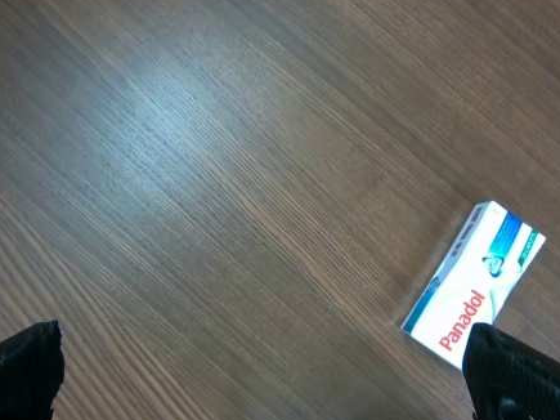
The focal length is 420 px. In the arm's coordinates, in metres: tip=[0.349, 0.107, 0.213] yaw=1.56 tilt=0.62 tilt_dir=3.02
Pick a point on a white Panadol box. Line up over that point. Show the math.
White Panadol box: at (494, 246)
Spot straight below the gripper: (239, 286)
Gap right in the image ≈ 0.189 m
Gap up in the image ≈ 0.031 m
Image right, in the arm's axes = (cos(yaw), sin(yaw)) = (cos(1.56), sin(1.56)) = (0.011, 1.000)
Image up, in the arm's axes = (-sin(yaw), cos(yaw)) = (-1.000, 0.011)
Move = gap right × image right + gap up × image up = 0.189 × (0.011, 1.000) + 0.031 × (-1.000, 0.011) = (-0.029, 0.189) m
Target = tip + move = (0.349, 0.107) + (-0.029, 0.189) = (0.320, 0.296) m
Distance to move = √((-0.029)² + 0.189²) = 0.191 m
Lined up before moving (within 0.02 m)? 0.191 ≥ 0.02, so no
